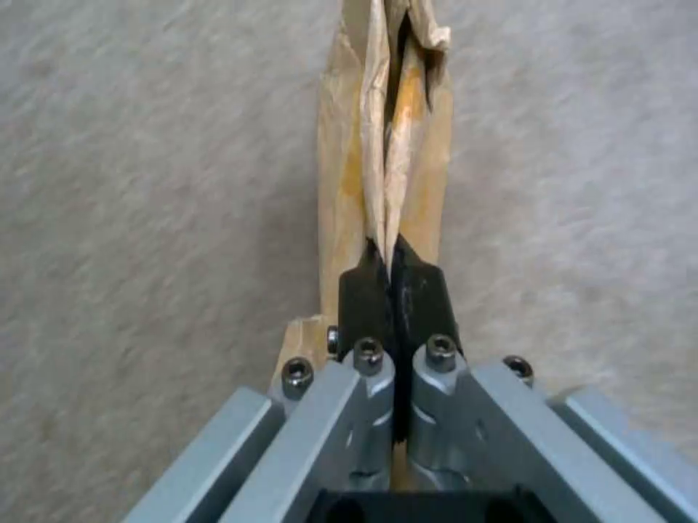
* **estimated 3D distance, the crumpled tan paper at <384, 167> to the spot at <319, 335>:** 5.4cm
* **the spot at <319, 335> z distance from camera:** 13.6cm
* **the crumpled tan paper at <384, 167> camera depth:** 13.0cm
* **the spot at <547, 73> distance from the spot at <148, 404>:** 30.1cm
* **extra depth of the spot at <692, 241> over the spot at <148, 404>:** 11.6cm
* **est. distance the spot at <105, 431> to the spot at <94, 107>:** 11.4cm
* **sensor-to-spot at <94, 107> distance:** 16.9cm
